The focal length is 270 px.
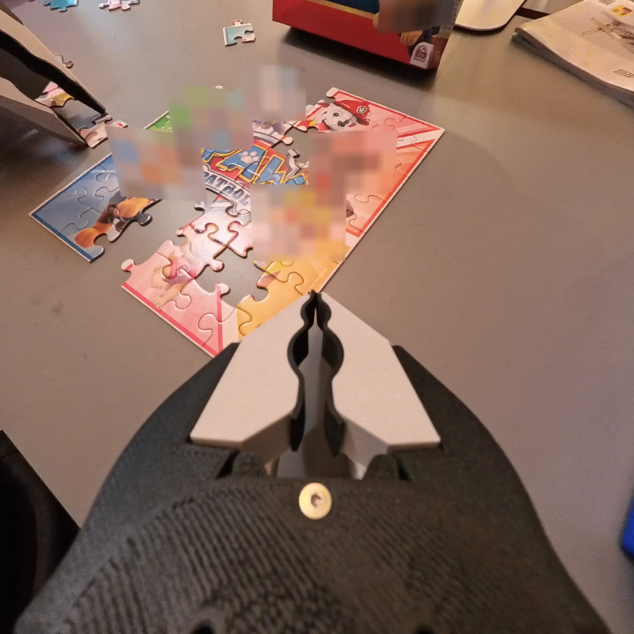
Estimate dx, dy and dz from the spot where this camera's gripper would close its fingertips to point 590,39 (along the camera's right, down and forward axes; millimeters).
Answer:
(270, -259, 109)

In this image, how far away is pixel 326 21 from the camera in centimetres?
25.9

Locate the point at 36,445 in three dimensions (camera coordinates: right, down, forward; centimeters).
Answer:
(-15.6, 7.2, 14.8)

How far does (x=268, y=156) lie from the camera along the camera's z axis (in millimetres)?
227

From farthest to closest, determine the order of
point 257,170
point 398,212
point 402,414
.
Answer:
point 257,170
point 398,212
point 402,414

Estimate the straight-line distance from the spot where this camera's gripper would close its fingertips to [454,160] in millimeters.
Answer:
172

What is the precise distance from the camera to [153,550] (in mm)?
44

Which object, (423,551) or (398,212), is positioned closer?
(423,551)

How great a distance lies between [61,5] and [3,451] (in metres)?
0.534

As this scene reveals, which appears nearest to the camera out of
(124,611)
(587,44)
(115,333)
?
(124,611)

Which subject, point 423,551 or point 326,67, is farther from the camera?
point 326,67

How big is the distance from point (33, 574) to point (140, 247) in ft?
0.736

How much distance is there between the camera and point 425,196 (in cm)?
20.5

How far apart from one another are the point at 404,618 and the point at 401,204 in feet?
0.707

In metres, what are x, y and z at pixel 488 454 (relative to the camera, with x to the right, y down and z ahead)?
(0.040, 0.032, 0.062)

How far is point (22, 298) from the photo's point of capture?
7.26 inches

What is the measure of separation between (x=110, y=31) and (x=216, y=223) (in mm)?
339

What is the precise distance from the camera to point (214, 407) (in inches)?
2.83

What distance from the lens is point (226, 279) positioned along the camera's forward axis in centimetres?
18.4

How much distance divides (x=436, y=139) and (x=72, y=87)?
32.2 centimetres

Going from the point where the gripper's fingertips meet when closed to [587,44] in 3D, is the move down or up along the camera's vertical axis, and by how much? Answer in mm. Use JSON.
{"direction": "up", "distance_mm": 252}

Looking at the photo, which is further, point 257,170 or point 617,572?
point 257,170

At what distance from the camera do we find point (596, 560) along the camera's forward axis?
0.120 metres

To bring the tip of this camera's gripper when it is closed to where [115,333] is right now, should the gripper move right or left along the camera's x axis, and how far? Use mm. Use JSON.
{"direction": "left", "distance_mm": 130}

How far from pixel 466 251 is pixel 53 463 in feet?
0.917

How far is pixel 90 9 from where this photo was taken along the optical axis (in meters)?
0.340

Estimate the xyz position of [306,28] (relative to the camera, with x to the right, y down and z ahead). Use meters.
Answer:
(-0.010, -0.294, 0.271)
